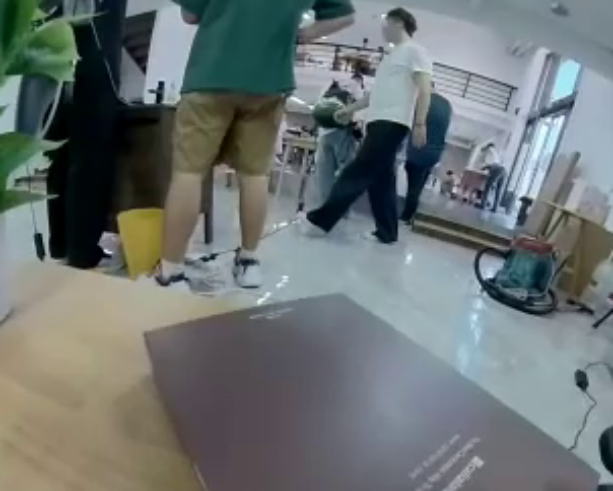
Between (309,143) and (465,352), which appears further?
(309,143)

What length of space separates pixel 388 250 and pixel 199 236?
1.35 metres

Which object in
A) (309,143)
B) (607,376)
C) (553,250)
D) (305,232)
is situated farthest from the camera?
(309,143)

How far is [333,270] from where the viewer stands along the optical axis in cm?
178.9

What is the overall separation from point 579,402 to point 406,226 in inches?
109.31

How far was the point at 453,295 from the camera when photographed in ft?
5.53

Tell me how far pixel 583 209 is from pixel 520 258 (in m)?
0.67

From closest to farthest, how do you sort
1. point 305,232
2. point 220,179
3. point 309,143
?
point 305,232, point 309,143, point 220,179

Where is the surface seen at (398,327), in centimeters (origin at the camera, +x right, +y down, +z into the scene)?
(38.6, 34.0, 123.6)

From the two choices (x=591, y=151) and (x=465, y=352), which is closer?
(x=465, y=352)

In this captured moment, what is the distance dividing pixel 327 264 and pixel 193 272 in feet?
2.47

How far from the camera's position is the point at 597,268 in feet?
6.52

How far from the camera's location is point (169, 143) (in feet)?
4.91

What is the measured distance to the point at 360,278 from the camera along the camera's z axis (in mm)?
1718

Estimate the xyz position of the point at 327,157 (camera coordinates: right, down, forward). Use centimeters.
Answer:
(18.6, -86.2, 313.8)

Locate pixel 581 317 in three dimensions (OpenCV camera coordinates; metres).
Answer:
(2.036, 0.402, 1.682)

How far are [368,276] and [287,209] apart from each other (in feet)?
5.78

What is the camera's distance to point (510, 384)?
0.91 m

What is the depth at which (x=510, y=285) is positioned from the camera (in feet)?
6.08

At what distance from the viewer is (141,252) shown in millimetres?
1363

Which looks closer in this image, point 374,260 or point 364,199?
point 374,260

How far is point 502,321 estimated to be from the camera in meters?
1.43

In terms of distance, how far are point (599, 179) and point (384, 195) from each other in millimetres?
2703
